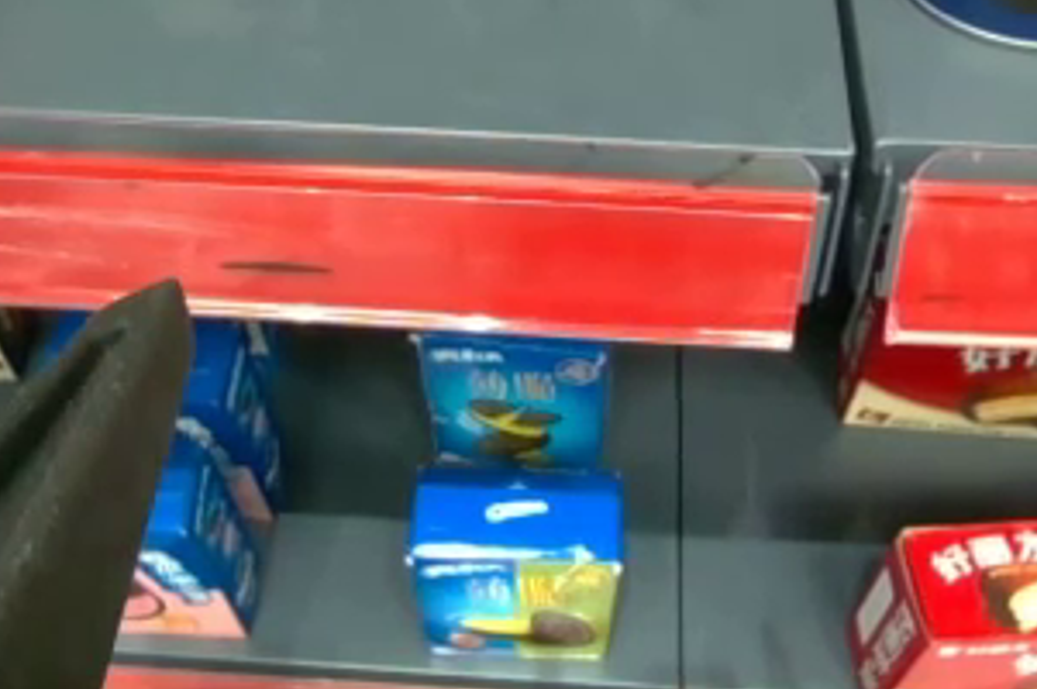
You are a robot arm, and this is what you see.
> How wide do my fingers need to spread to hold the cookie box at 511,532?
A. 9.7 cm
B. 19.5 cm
A. 9.7 cm
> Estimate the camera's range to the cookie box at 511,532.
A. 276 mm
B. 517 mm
B. 517 mm
